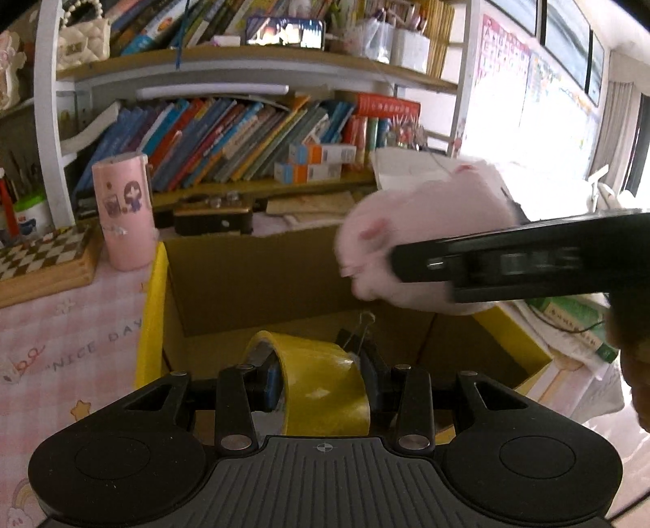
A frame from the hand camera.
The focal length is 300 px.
The distance of the box at (252, 284) from the tape at (321, 390) is about 19.5 centimeters.
Of the spot at pixel (261, 470) and the spot at pixel (212, 186), the more distant from the viewpoint is the spot at pixel (212, 186).
The z-distance from the camera to the box at (252, 284) is 28.8 centimeters.
Weighing the spot at pixel (425, 354) against the tape at (321, 390) for camera distance, the nearer is the tape at (321, 390).
Of the spot at pixel (160, 317) and the spot at pixel (144, 404), the one farther from the camera is the spot at pixel (160, 317).
The camera is separated from the spot at pixel (241, 51) by 41.6 centimeters.
The spot at pixel (174, 146) has a depth from the camera of 50.5 centimeters.
